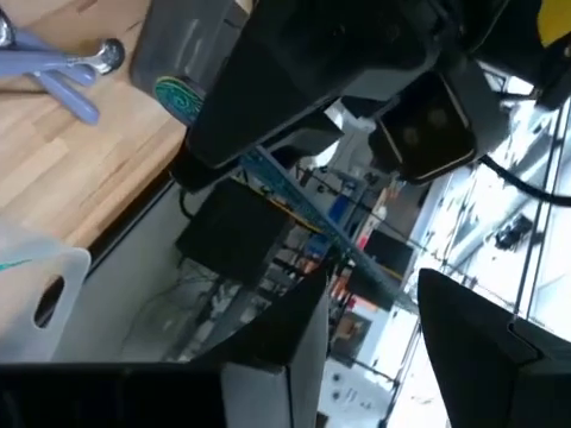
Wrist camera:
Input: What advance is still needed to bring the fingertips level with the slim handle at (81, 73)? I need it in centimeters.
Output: The slim handle at (81, 73) is 26.5 centimeters ahead.
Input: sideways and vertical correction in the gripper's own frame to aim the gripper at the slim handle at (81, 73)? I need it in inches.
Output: You'd move 9.6 inches left and 2.2 inches up.
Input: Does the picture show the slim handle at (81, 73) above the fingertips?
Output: Yes.
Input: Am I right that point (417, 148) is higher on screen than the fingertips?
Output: Yes.
